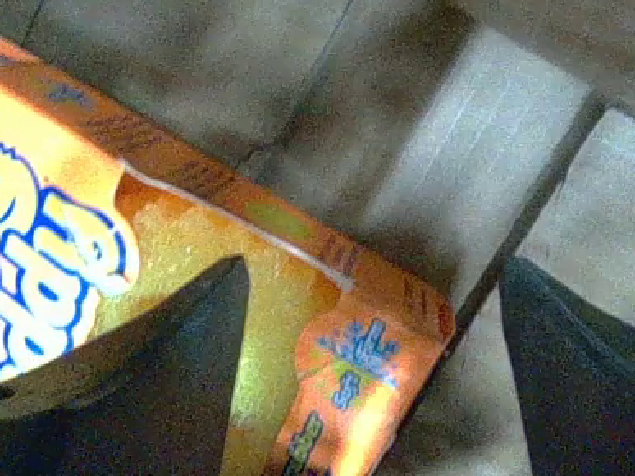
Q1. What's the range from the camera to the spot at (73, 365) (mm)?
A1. 91 millimeters.

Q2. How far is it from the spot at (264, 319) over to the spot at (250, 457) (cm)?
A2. 3.7 centimeters.

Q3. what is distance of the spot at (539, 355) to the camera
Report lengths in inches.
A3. 4.8 inches.

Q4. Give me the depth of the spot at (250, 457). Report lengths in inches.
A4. 6.7 inches.

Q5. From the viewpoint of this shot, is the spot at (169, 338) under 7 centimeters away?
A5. No.

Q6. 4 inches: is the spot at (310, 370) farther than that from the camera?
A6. Yes.

